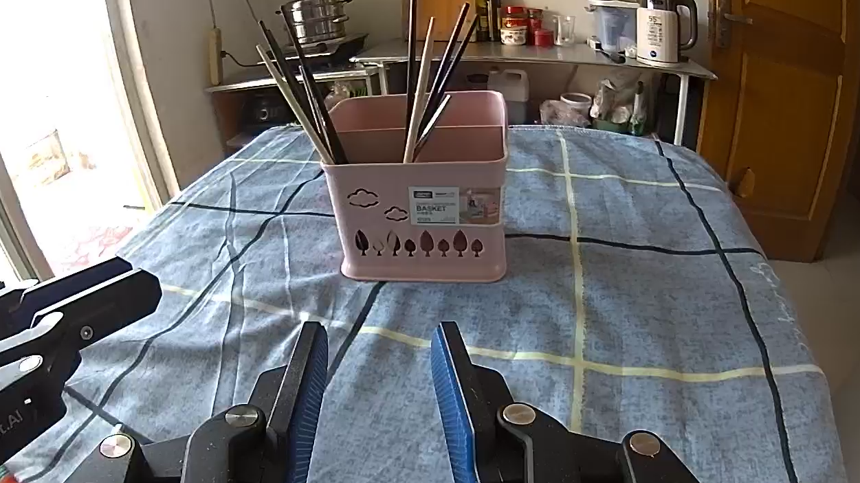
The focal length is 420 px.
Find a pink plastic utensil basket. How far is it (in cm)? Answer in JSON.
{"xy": [430, 218], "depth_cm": 33.6}
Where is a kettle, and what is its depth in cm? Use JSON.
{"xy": [659, 7], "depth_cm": 91.0}
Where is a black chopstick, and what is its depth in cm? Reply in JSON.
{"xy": [331, 135], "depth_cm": 34.5}
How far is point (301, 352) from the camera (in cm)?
10.6
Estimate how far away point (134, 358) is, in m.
0.310
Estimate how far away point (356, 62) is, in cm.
138.0
